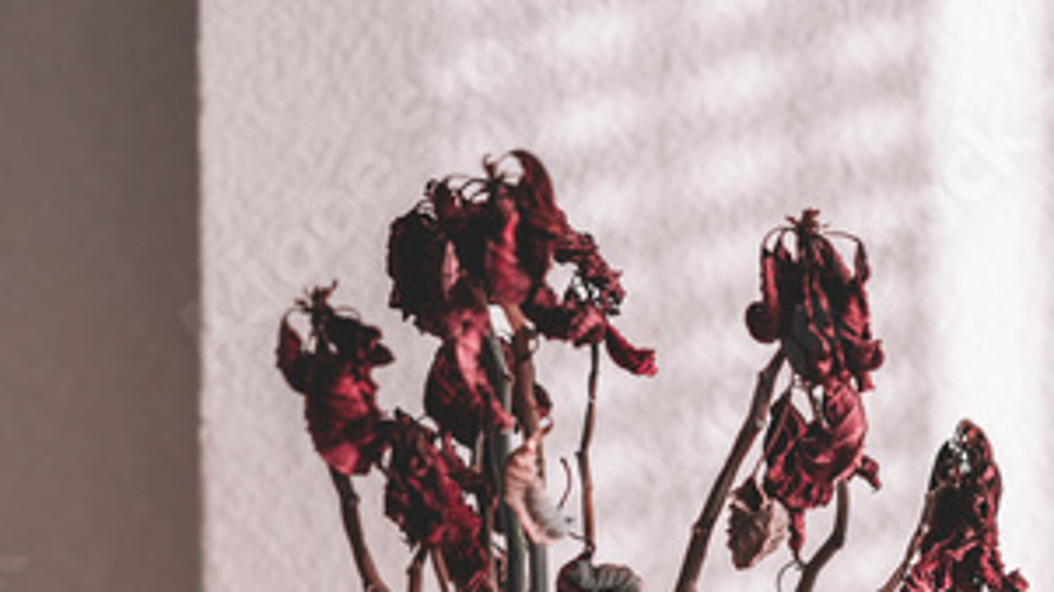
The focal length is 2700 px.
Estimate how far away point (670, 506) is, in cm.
99.3
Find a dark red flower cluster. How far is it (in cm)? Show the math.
Location: (817, 366)
Edges: (800, 551), (810, 211)
Size in the image = sqrt((810 - 800)^2 + (551 - 211)^2) = 340 px
Actual size ≈ 8.5 cm
Distance from the camera = focal length * actual size / size in the image = 2700 * 8.5 / 340 = 67.5 cm
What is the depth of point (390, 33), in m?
0.984
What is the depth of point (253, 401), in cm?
98.7
